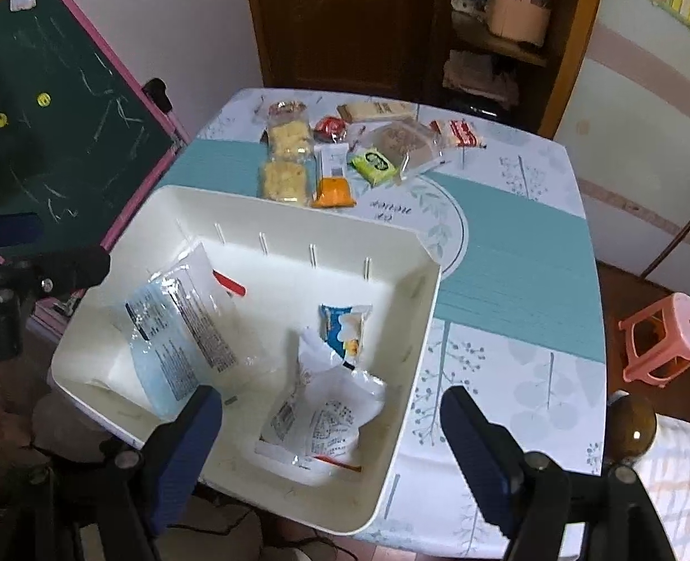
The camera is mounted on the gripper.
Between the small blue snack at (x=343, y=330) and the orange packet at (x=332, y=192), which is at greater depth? The orange packet lies farther out.
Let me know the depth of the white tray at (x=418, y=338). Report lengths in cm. It's about 26.0 centimeters away.
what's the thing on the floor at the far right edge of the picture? It's a small pink plastic stool.
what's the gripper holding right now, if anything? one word Nothing
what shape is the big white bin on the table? Rectangular with rounded corners
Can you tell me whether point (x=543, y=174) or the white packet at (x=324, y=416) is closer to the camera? I'd say the white packet at (x=324, y=416).
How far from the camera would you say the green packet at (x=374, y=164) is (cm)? Around 44.3 centimeters.
